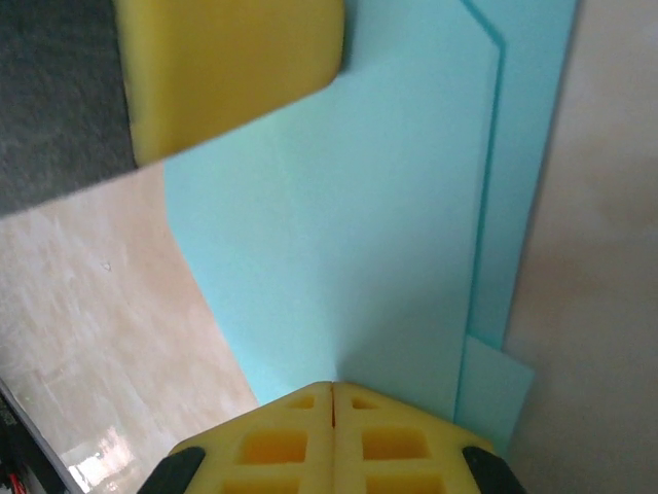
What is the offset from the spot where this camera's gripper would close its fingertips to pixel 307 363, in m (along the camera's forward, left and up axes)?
(0.005, 0.006, 0.008)

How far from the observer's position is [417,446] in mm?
69

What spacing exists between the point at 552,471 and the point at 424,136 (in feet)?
0.20

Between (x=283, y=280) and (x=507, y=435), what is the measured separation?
0.184 feet

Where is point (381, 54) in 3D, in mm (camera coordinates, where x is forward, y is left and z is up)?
(69, -9, 34)

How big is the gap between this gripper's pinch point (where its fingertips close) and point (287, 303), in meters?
0.03

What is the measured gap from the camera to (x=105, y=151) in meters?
0.05

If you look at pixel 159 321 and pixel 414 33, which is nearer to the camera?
pixel 414 33

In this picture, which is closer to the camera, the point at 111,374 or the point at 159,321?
the point at 159,321

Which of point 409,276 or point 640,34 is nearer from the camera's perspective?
point 640,34

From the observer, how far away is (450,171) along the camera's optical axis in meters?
0.07

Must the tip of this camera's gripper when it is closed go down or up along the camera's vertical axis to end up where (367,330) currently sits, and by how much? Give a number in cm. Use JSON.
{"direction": "up", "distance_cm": 1.9}

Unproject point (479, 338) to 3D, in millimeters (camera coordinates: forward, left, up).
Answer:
(70, -26, -15)

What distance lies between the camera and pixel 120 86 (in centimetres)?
4.8

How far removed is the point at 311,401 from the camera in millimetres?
82

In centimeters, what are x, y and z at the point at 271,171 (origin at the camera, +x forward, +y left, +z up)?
(9.1, 1.3, 1.8)

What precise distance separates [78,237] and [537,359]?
17.2 centimetres

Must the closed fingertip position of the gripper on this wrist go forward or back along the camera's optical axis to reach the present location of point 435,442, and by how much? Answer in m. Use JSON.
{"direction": "back", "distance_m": 0.028}

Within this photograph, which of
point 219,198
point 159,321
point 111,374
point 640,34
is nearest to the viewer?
point 640,34

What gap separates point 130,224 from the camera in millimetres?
137

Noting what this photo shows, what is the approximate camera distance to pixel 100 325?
6.81 inches

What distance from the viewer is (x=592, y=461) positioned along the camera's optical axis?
0.06m

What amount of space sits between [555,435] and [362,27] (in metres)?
0.08

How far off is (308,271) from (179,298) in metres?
0.06

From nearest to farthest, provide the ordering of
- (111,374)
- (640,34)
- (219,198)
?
1. (640,34)
2. (219,198)
3. (111,374)

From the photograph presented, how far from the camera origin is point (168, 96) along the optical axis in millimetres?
50

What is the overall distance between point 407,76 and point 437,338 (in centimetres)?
4.6
